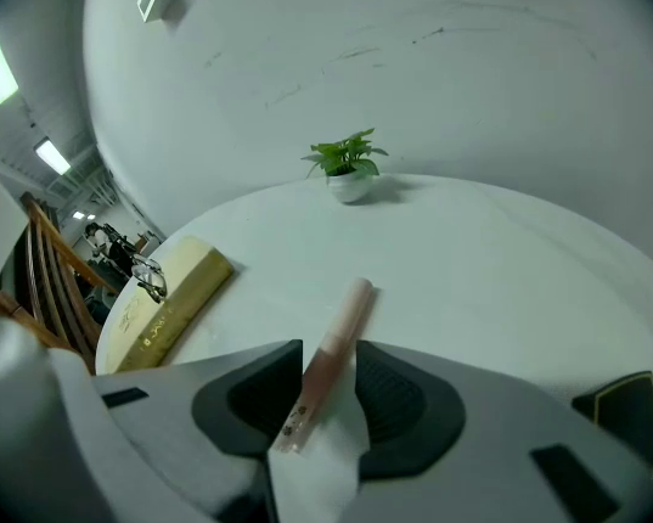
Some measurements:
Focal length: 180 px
> Between point [417, 302] and point [321, 372], what's the distance, in inches? Round it.
3 in.
> Who's closer to the camera, the flat tan-gold box at pixel [168, 305] or the slim pale-pink plastic lip-gloss tube at pixel [348, 318]?
The slim pale-pink plastic lip-gloss tube.
> Give me the depth of the white pot at pixel [350, 189]. Answer in inches. Round it.
8 in.
> If I'm looking through this camera, how far away is point [417, 302], in inches? Round it.
5 in.
> The slim pale-pink plastic lip-gloss tube at pixel [348, 318] is how far from the white pot at pixel [350, 189], in inches? Round it.
6 in.
> Distance from camera to point [476, 344]: does it exceed 2 in?
Yes.
